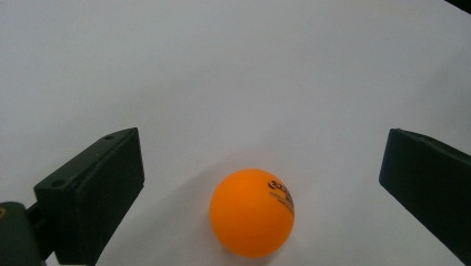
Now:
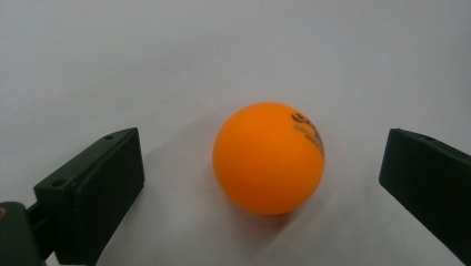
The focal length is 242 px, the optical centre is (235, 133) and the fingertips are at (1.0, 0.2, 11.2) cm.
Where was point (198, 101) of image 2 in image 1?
[196, 157]
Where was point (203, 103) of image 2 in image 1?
[202, 160]
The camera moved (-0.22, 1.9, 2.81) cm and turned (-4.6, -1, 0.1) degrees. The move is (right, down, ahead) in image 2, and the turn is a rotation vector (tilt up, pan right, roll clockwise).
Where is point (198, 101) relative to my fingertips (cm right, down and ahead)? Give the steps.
Match in image 1: (196, 157)
Lens distortion: small
With the camera's turn undone = (196, 157) rotated by (4.6, 1, -0.1) degrees = (201, 138)
Shift in y = 138 - 101 = 37 px
Pixels from centre = 138 - 133 = 5 px
Depth = (focal length * move down - pixels from centre * move ahead) / shift = (242 * 1.9 - 5 * 2.81) / 37 = (459.8 - 14.05) / 37 = 445.75 / 37 = 12.0 cm
Right of the camera = (x - centre x) * depth / focal length = (198 - 235) * 12.0 / 242 = -1.8 cm
Down from the camera = (y - centre y) * depth / focal length = (101 - 133) * 12.0 / 242 = -1.6 cm
From the fingertips = (right, down, depth) - fingertips = (-1.8, -1.6, 12.0) - (1.0, 0.2, 11.2) = (-2.8, -1.8, 0.8) cm
Would the fingertips close on that exact spot? maybe
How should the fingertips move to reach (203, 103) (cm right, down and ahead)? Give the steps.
Match in image 1: (202, 160)
Lens distortion: small
With the camera's turn undone = (202, 160) rotated by (4.6, 1, -0.1) degrees = (206, 140)
Shift in y = 140 - 103 = 37 px
Pixels from centre = 140 - 133 = 7 px
Depth = (focal length * move down - pixels from centre * move ahead) / shift = (242 * 1.9 - 7 * 2.81) / 37 = (459.8 - 19.67) / 37 = 440.13 / 37 = 11.9 cm
Right of the camera = (x - centre x) * depth / focal length = (203 - 235) * 11.9 / 242 = -1.6 cm
Down from the camera = (y - centre y) * depth / focal length = (103 - 133) * 11.9 / 242 = -1.5 cm
From the fingertips = (right, down, depth) - fingertips = (-1.6, -1.5, 11.9) - (1.0, 0.2, 11.2) = (-2.6, -1.7, 0.7) cm
Would the fingertips close on that exact spot? maybe
